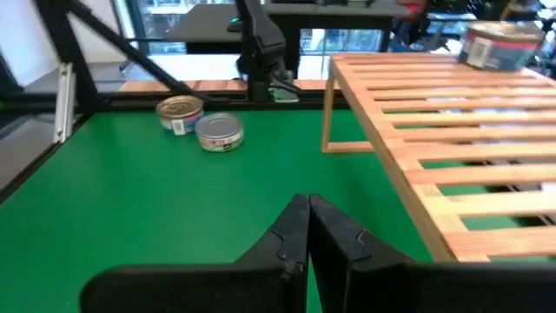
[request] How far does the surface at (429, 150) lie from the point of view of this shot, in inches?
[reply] ~8.7 inches
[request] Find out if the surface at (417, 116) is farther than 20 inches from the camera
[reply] No
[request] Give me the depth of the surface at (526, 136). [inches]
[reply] ~9.3 inches
